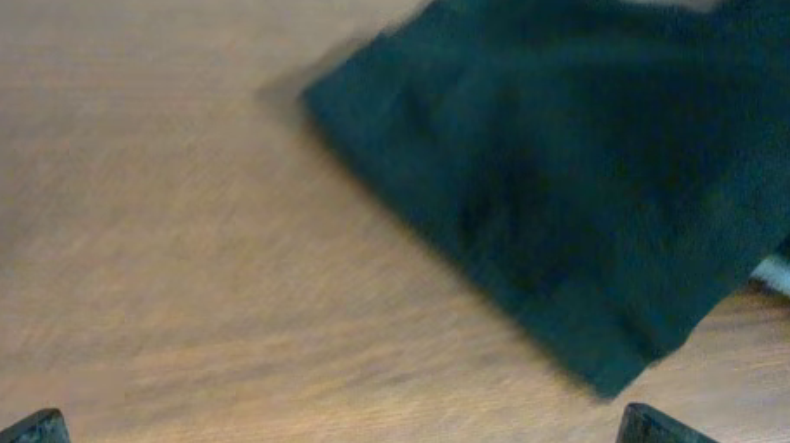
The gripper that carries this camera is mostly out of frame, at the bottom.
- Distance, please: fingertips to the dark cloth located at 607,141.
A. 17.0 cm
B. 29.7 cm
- B. 29.7 cm
